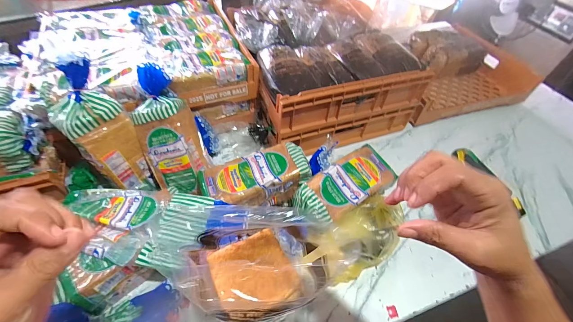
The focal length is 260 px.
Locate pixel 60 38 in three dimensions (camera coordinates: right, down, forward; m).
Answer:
(-0.680, -0.371, 0.783)

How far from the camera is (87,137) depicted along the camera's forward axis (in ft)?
1.810

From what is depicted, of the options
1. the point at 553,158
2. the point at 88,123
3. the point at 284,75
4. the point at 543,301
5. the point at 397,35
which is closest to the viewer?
the point at 543,301

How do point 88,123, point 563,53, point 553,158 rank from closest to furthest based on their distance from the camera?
point 88,123 → point 553,158 → point 563,53

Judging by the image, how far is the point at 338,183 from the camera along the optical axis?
62.6 cm

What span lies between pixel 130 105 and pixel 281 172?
43.6 cm

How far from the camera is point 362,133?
857 mm

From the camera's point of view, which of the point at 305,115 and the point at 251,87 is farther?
the point at 251,87

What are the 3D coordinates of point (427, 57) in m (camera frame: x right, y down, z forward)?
(0.629, -0.461, 1.159)

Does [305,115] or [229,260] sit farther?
[305,115]

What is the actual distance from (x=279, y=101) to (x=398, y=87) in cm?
36.3

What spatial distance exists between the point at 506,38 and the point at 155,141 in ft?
7.360

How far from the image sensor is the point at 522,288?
21.8 centimetres

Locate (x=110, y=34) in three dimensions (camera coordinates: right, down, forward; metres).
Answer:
(-0.565, -0.408, 0.836)

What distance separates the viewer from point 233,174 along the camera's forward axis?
2.104ft

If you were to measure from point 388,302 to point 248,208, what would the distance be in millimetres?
382

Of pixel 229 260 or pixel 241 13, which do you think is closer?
pixel 229 260

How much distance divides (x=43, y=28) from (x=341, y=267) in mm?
1117

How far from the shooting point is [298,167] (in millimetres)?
632

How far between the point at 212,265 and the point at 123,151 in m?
0.416

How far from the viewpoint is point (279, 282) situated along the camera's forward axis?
369mm

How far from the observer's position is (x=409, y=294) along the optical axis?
581 millimetres

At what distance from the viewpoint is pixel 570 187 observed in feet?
2.590
